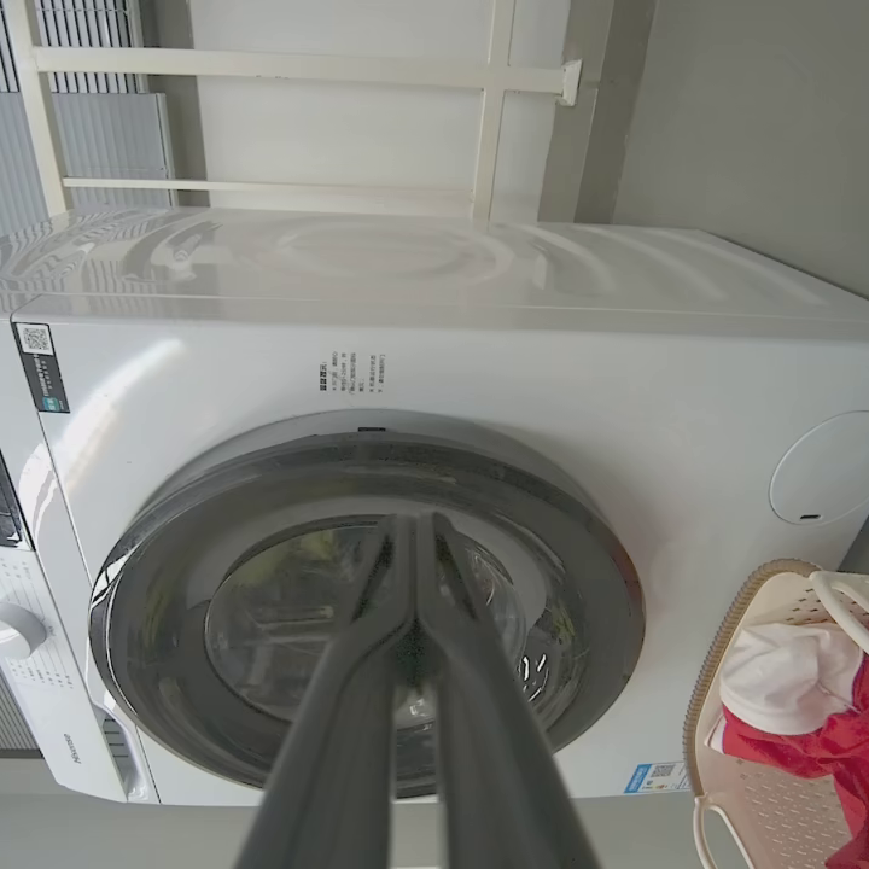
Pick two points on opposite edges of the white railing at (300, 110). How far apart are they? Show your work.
Actual size ≈ 72.2 cm
Opposite edges: (25, 110), (501, 110)
Size in the image = 501 − 25 = 476 px
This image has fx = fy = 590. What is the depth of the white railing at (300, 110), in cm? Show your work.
Distance from the camera = focal length × actual size ÷ size in the image = 590 × 72.2 ÷ 476 = 89.5 cm
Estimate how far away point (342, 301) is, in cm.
41.4
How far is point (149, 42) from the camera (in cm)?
91.0
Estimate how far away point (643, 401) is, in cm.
39.5
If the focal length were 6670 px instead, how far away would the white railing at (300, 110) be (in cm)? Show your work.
Distance from the camera = focal length × actual size ÷ size in the image = 6670 × 72.2 ÷ 476 = 1011.7 cm
